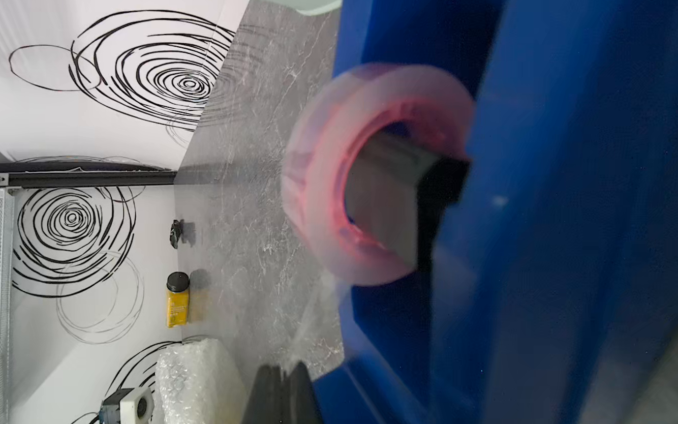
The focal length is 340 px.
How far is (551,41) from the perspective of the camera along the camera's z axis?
0.045 metres

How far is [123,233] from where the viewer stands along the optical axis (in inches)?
31.48

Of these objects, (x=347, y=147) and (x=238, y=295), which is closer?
(x=347, y=147)

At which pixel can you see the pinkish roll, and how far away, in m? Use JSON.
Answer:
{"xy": [310, 178], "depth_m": 0.067}

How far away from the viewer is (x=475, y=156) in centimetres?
5.3

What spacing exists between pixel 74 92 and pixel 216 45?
0.273 m

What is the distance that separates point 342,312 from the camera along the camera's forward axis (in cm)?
11.4

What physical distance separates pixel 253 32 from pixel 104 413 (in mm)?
423

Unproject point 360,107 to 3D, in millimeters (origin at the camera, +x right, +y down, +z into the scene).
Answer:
(4, -18, 65)

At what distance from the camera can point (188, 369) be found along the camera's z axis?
0.291 meters

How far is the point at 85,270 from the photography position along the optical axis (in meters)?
0.746

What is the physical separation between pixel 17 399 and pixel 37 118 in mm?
565

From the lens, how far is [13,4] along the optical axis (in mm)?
307

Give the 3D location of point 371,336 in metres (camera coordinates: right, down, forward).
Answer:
(0.008, 0.032, 0.102)

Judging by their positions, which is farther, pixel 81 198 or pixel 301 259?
pixel 81 198

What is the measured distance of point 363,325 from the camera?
0.343 feet

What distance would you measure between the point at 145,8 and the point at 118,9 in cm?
3.2

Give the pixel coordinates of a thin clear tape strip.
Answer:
[310,325]

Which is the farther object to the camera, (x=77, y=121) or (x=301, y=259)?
(x=77, y=121)
